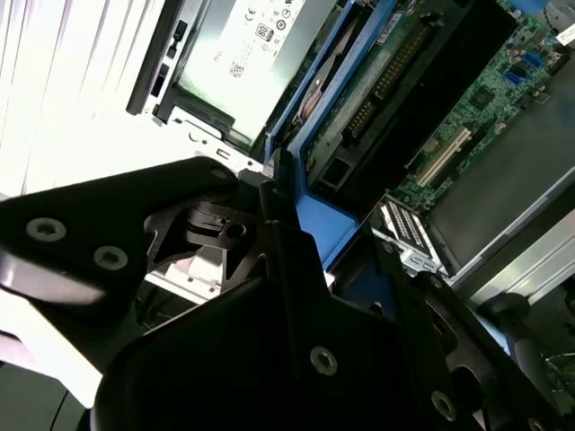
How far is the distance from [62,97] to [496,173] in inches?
20.88

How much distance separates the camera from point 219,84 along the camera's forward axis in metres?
0.278

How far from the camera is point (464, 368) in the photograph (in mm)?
102

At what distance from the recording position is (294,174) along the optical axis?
0.150 metres

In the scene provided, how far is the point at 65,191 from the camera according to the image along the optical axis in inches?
3.03

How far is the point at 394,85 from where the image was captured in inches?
4.87

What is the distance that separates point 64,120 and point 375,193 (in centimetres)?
47.8

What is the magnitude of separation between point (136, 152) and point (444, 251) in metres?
0.412

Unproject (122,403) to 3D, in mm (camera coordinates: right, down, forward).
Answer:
(-24, 28, 52)

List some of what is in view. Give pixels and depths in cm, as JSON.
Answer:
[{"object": "disk", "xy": [329, 238], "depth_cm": 14.0}]

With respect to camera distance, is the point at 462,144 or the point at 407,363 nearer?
the point at 407,363

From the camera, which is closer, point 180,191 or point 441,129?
point 180,191

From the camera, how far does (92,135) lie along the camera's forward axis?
47.4 cm

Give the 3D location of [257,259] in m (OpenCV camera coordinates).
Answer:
(-0.008, 0.012, 0.098)

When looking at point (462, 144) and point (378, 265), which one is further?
point (462, 144)

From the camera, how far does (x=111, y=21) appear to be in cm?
40.3

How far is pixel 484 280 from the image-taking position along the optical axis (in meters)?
0.339

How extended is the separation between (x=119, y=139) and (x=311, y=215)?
1.387 feet
